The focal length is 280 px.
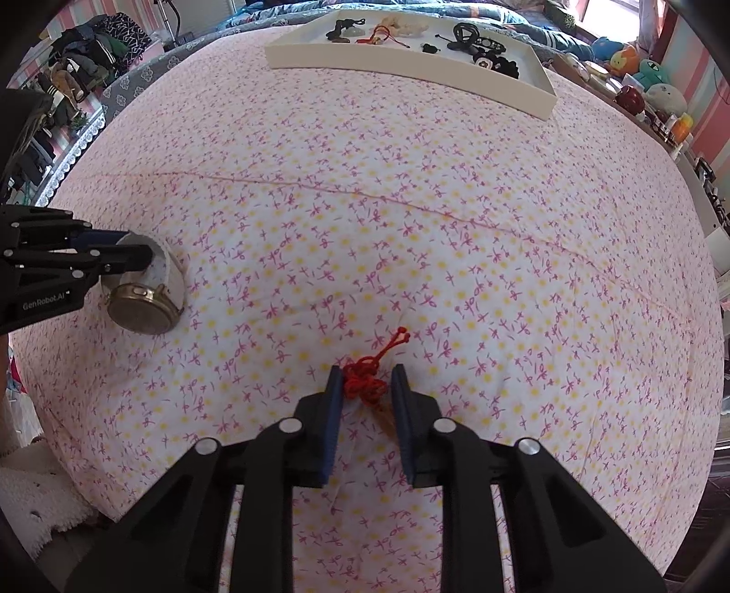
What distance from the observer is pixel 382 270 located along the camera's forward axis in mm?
147

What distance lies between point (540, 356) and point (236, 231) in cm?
19.1

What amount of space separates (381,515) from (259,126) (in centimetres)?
28.4

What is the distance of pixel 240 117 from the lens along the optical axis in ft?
0.672

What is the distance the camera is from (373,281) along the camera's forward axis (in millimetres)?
145

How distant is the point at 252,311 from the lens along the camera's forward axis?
0.461 feet

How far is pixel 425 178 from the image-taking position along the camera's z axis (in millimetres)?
170

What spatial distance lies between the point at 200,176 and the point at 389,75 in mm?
212

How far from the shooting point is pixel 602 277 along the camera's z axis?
0.145 m

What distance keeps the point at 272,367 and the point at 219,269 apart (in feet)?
0.221

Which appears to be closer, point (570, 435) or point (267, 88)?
point (570, 435)

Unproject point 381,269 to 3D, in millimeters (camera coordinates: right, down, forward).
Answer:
(8, -16, 148)

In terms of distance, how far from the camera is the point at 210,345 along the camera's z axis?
13.4cm

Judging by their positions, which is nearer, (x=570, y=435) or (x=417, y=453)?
(x=417, y=453)

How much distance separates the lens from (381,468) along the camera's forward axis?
4.36 inches

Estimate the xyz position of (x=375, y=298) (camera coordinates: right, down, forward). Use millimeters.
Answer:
(5, -1, 142)

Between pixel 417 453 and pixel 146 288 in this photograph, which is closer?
pixel 417 453

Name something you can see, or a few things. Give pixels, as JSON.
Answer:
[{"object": "red knotted cord charm", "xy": [365, 380]}]
